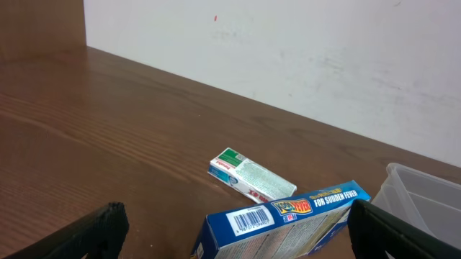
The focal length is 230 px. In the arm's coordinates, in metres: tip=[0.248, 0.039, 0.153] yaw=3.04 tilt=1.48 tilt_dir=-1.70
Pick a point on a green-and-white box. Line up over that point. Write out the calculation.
Green-and-white box: pixel (251, 176)
Spot straight below the gripper: below the image
Gap right in the image: about 0.065 m
Gap up in the image: about 0.181 m
Image right, in the arm's axes = (cos(yaw), sin(yaw)) = (cos(3.04), sin(3.04)) = (-0.995, 0.101)
Image up, in the arm's axes = (-sin(yaw), cos(yaw)) = (-0.101, -0.995)
Move = gap right * image right + gap up * image up = 0.065 * (-0.995, 0.101) + 0.181 * (-0.101, -0.995) = (-0.083, -0.174) m
Goal = tip + move = (0.248, 0.039) + (-0.083, -0.174) = (0.165, -0.135) m
Distance to move = sqrt((-0.083)^2 + (-0.174)^2) = 0.193 m
Lined up before the move (within 0.02 m)? 0.193 >= 0.02, so no
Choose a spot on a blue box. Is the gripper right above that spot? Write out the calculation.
Blue box: pixel (289, 226)
Spot straight below the gripper: below the image
Gap right in the image: about 0.065 m
Gap up in the image: about 0.053 m
Image right, in the arm's axes = (cos(yaw), sin(yaw)) = (cos(3.04), sin(3.04)) = (-0.995, 0.101)
Image up, in the arm's axes = (-sin(yaw), cos(yaw)) = (-0.101, -0.995)
Move = gap right * image right + gap up * image up = 0.065 * (-0.995, 0.101) + 0.053 * (-0.101, -0.995) = (-0.070, -0.046) m
Goal = tip + move = (0.248, 0.039) + (-0.070, -0.046) = (0.178, -0.007) m
Distance to move = sqrt((-0.070)^2 + (-0.046)^2) = 0.084 m
Lined up (within 0.02 m)? 0.084 >= 0.02, so no
